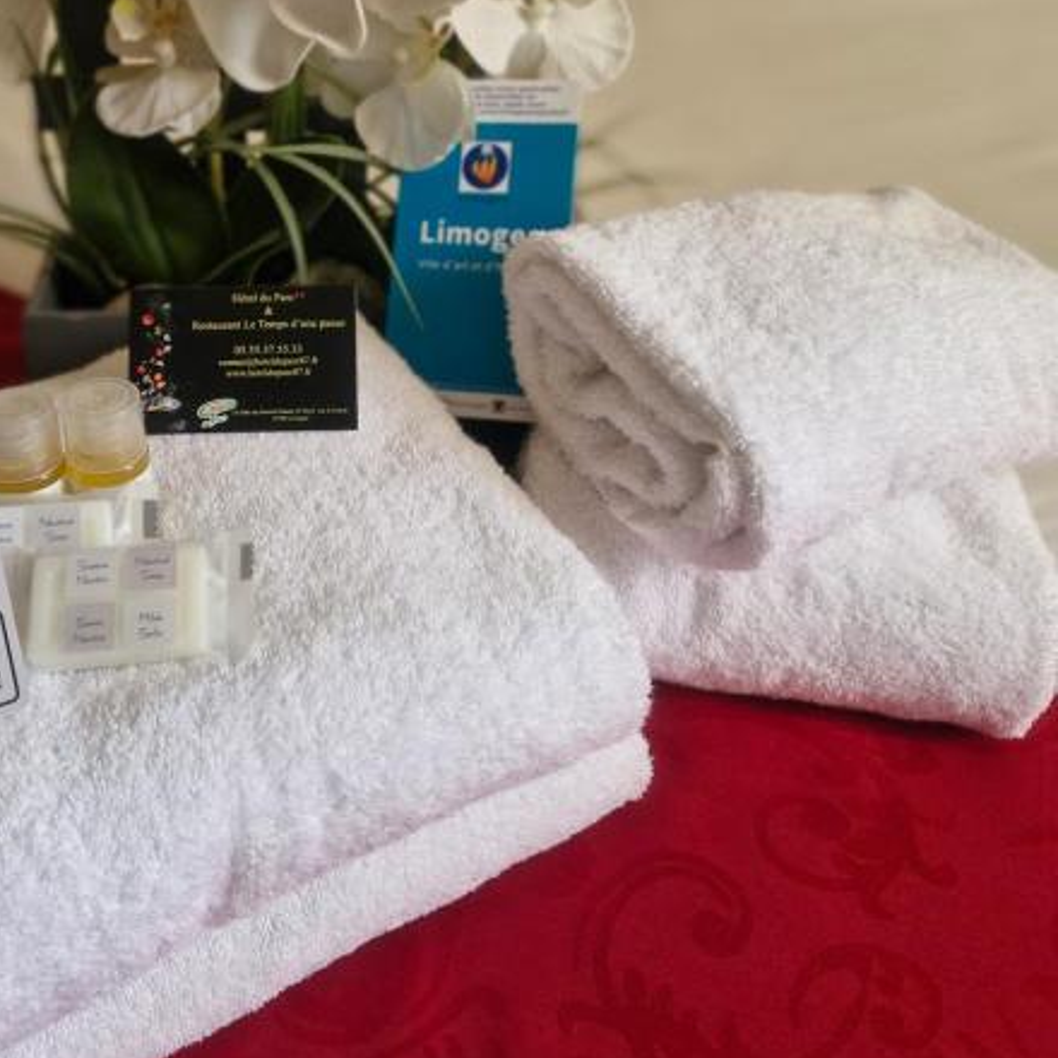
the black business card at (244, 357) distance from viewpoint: 80.4 cm.
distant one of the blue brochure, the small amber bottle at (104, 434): The blue brochure.
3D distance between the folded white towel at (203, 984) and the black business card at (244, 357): 24.0 cm.
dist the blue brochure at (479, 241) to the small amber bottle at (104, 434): 20.2 cm.
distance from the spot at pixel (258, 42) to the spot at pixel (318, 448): 15.9 cm.
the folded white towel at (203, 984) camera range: 69.6 cm.
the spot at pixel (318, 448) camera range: 78.3 cm.
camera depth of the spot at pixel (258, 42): 72.9 cm.
